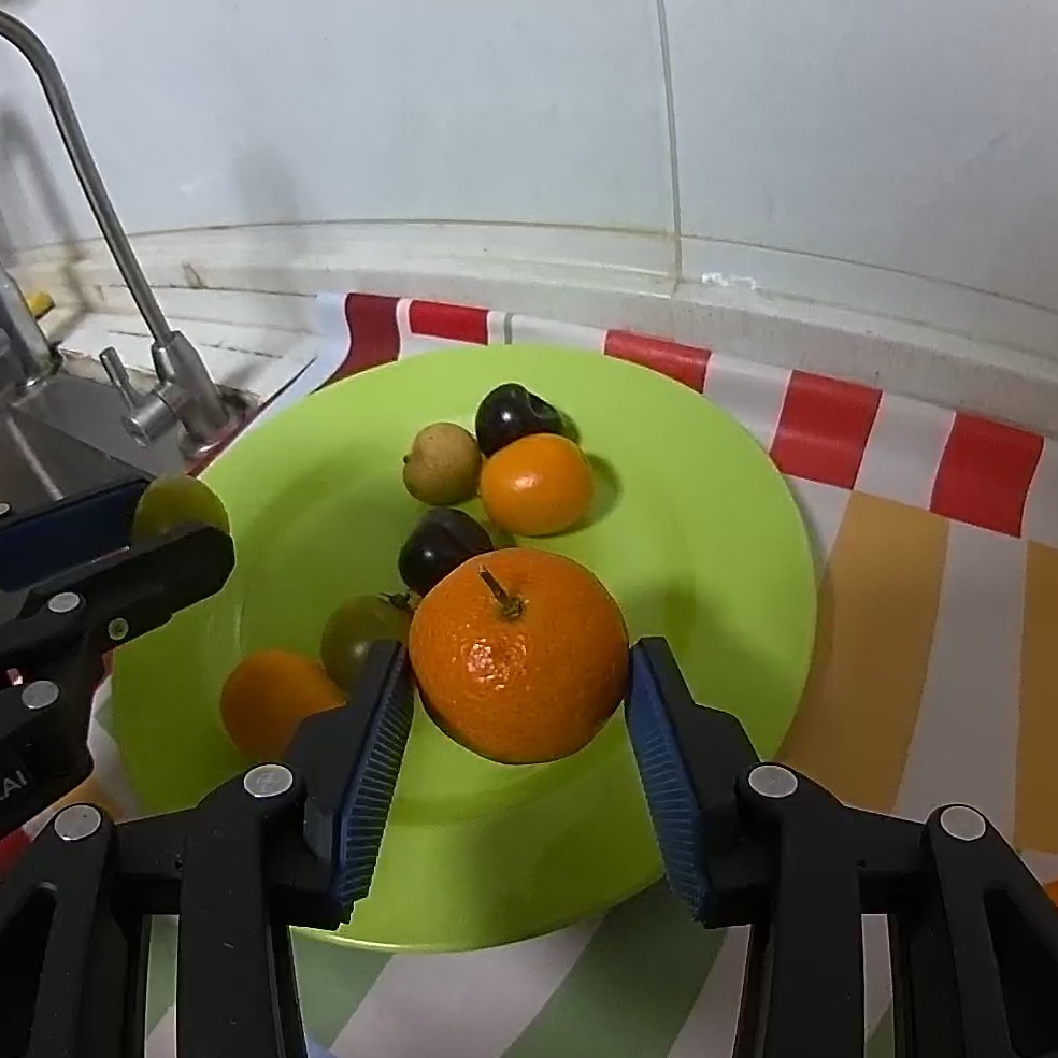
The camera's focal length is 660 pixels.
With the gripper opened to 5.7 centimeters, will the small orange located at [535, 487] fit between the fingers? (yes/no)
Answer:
Yes
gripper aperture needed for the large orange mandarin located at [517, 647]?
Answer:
Around 3.8 centimeters, I'd say.
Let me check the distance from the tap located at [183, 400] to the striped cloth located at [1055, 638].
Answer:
roughly 37.4 centimeters
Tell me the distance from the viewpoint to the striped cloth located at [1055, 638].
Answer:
It's about 15.3 centimeters away.
